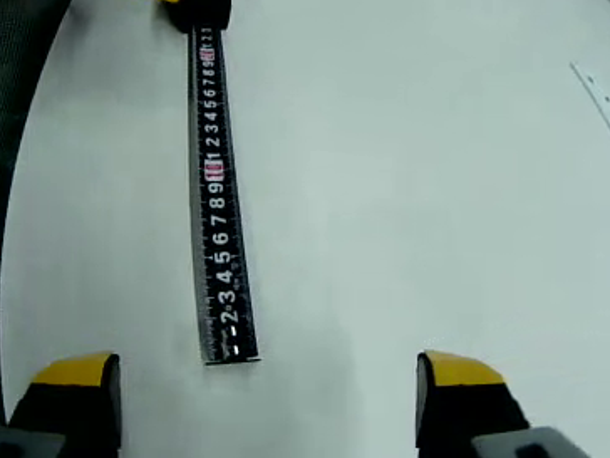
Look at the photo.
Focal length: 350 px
Operator: Check whether the width of the tape measure @ (x=225, y=309) is under 4 cm.
A. Yes
B. No
Robot: A. Yes
Operator: Compute the depth of the tape measure @ (x=225, y=309) in camera coordinates.
A. 8 cm
B. 16 cm
C. 2 cm
D. 4 cm
Robot: B. 16 cm
